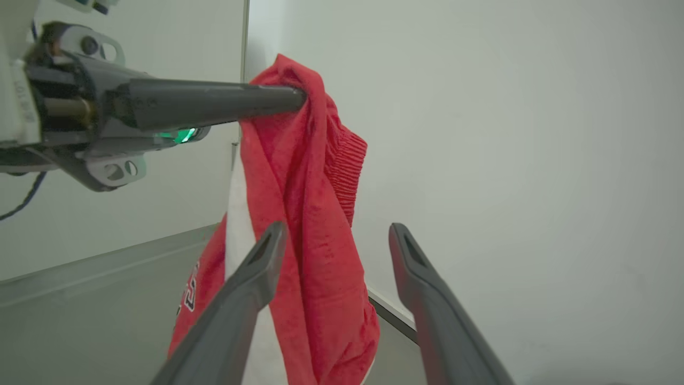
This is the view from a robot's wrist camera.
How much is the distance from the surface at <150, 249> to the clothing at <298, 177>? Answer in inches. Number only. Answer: 34.4
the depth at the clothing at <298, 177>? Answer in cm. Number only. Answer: 13.0
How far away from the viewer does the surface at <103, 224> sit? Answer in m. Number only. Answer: 0.653
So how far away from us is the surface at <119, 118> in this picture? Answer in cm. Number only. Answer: 10.6
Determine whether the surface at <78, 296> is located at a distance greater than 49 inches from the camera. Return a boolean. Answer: false
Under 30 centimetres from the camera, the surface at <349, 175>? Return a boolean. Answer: true
